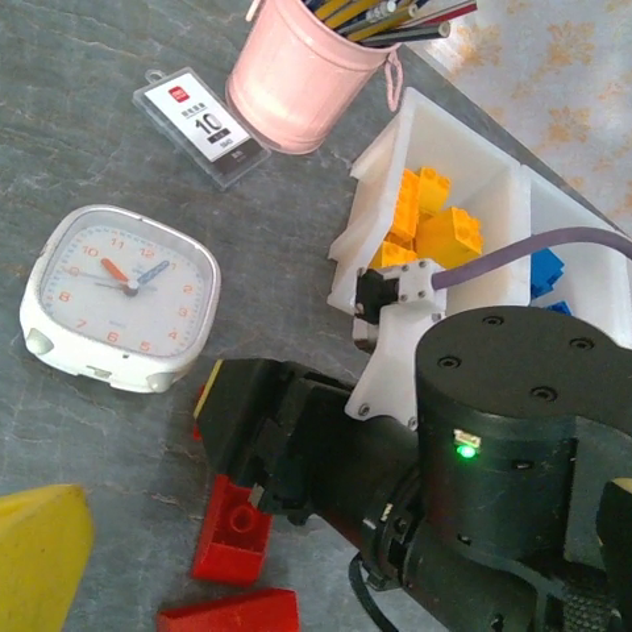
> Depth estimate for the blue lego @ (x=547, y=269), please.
0.436 m
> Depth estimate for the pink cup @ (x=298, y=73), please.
0.351 m
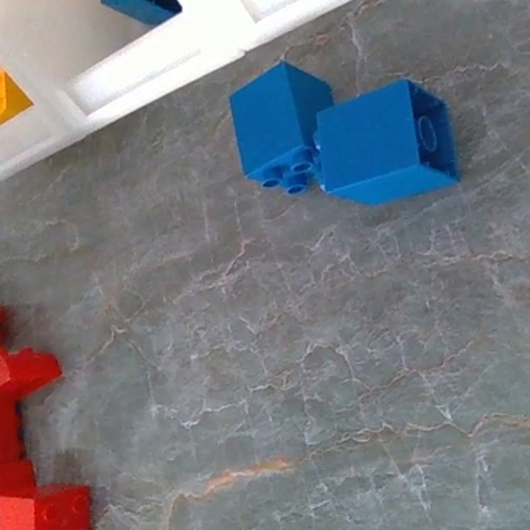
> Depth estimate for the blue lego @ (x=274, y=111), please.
0.241 m
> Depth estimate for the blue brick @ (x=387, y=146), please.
0.206 m
